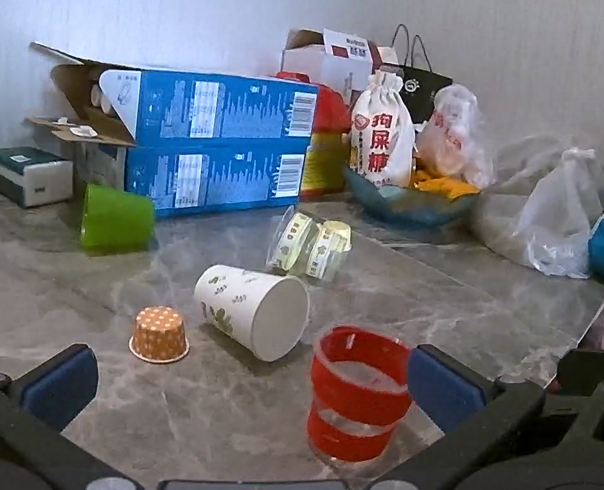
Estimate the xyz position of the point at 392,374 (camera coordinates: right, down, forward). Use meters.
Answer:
(0.061, 0.084, 0.305)

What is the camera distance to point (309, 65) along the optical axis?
95.3 centimetres

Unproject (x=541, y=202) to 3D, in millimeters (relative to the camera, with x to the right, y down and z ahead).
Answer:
(392, -67, 710)

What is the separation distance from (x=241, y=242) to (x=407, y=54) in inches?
31.78

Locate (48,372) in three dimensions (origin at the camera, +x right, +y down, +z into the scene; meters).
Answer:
(-0.060, 0.031, 0.101)

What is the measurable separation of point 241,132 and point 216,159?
0.178 ft

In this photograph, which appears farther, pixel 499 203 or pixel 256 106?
pixel 499 203

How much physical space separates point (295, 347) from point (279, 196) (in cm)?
40.4

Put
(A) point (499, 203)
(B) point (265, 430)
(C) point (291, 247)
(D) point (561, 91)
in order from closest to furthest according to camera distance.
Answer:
(B) point (265, 430) → (C) point (291, 247) → (A) point (499, 203) → (D) point (561, 91)

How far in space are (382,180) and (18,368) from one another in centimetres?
56.9

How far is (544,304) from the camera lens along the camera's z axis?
0.572 meters

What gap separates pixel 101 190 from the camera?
50.9 cm

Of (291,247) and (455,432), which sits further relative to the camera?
(291,247)

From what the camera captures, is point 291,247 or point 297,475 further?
point 291,247

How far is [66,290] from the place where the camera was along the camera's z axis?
0.425 m

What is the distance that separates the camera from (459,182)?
742mm

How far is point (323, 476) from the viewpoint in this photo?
27.5 centimetres

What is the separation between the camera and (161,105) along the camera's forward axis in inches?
22.66

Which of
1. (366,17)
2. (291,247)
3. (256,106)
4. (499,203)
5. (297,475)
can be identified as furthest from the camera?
(366,17)

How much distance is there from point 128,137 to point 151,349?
1.105 feet

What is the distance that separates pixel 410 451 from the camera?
306 millimetres

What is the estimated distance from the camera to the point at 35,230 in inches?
21.27

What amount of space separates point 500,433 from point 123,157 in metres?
0.589
